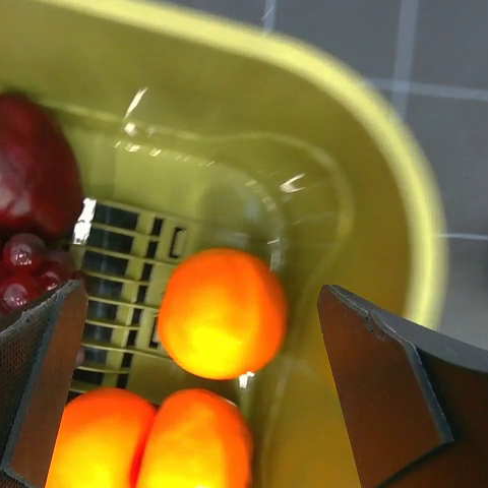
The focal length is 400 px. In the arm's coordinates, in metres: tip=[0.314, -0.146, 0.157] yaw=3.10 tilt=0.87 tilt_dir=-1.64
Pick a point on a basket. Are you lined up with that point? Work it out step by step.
Basket: at (245, 165)
Going straight down, the gripper lands at: (199, 280)
Offset right in the picture ≈ 0.031 m
Offset up in the picture ≈ 0.070 m
Picture right, in the arm's axes = (cos(yaw), sin(yaw)) = (cos(3.10), sin(3.10)) = (-0.999, 0.042)
Picture up, in the arm's axes = (-sin(yaw), cos(yaw)) = (-0.042, -0.999)
Move = offset right · picture right + offset up · picture up = 0.031 · (-0.999, 0.042) + 0.070 · (-0.042, -0.999) = (-0.034, -0.069) m
Goal = tip + move = (0.314, -0.146) + (-0.034, -0.069) = (0.280, -0.215) m
Length of the move = √((-0.034)² + (-0.069)²) = 0.077 m
Lined up (within 0.02 m)? 0.077 ≥ 0.02, so no
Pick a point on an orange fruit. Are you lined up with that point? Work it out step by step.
Orange fruit: at (223, 315)
Going straight down, the gripper lands at: (199, 280)
Offset right in the picture ≈ 0.012 m
Offset up in the picture ≈ -0.017 m
Picture right, in the arm's axes = (cos(yaw), sin(yaw)) = (cos(3.10), sin(3.10)) = (-0.999, 0.042)
Picture up, in the arm's axes = (-sin(yaw), cos(yaw)) = (-0.042, -0.999)
Move = offset right · picture right + offset up · picture up = 0.012 · (-0.999, 0.042) + (-0.017) · (-0.042, -0.999) = (-0.011, 0.017) m
Goal = tip + move = (0.314, -0.146) + (-0.011, 0.017) = (0.303, -0.129) m
Length of the move = √((-0.011)² + 0.017²) = 0.02025 m
Lined up (within 0.02 m)? 0.02025 ≥ 0.02, so no
